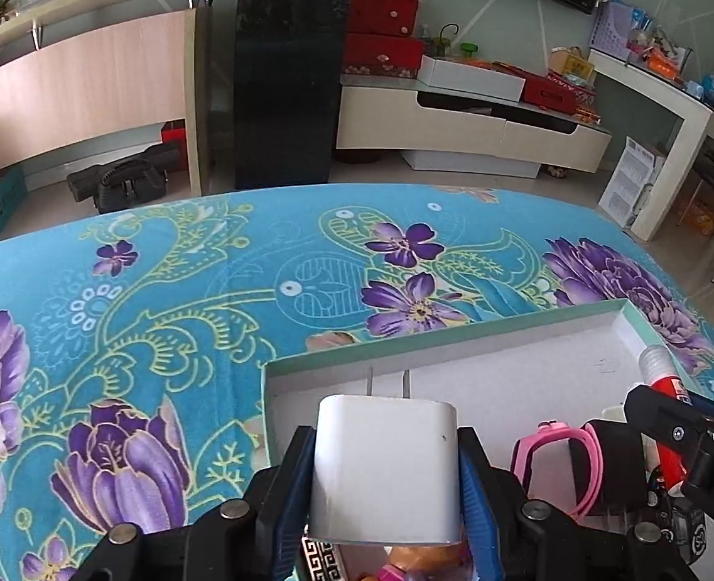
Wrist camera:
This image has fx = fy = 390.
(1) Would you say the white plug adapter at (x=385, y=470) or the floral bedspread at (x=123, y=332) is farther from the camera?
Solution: floral bedspread
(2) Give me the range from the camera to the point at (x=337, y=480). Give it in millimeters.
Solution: 90
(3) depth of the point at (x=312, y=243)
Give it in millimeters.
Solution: 314
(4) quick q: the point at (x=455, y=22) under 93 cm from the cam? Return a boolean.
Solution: False
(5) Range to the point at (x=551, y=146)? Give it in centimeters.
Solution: 146.1
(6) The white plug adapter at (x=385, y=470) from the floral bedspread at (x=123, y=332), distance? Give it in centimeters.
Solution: 22.1
